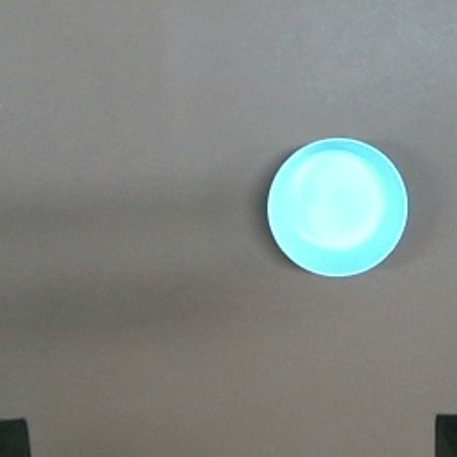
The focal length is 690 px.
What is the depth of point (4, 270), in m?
0.646
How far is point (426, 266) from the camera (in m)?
0.639
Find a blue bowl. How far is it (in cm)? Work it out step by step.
Pixel: (339, 197)
Edge pixels: (268, 207), (406, 207)
Span in pixels = 406 − 268 = 138 px
Real span ≈ 12.1 cm
Distance from the camera = focal length × real span ÷ span in pixels = 690 × 12.1 ÷ 138 = 60.5 cm
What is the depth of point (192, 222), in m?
0.637
